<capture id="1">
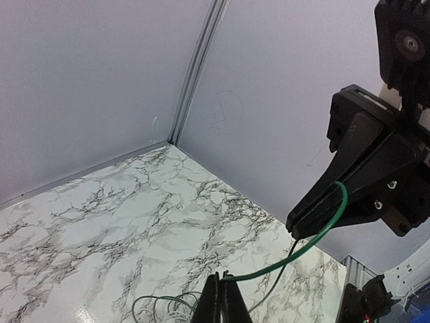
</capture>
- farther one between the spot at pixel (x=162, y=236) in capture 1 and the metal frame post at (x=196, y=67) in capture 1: the metal frame post at (x=196, y=67) in capture 1
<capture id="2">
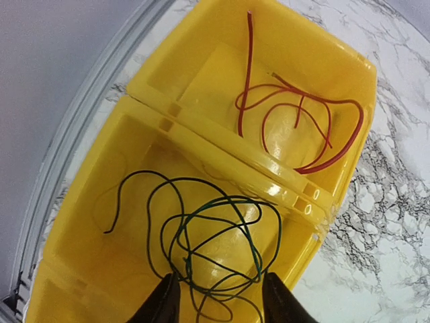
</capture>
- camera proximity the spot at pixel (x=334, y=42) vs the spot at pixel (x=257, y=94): the spot at pixel (x=334, y=42)
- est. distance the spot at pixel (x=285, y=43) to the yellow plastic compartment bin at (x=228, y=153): 11.3cm
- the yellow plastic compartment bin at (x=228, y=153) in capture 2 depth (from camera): 12.3cm
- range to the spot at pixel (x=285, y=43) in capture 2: 16.3cm
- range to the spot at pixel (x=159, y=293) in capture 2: 7.3cm
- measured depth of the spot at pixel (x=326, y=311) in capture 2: 19.7cm
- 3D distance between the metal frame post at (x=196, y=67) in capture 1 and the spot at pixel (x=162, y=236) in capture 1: 51.0cm
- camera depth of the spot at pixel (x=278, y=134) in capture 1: 62.0cm
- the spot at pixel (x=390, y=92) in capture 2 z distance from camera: 22.4cm
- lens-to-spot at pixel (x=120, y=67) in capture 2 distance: 20.9cm
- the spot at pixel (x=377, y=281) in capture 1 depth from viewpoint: 35.8cm
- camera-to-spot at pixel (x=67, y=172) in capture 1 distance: 49.7cm
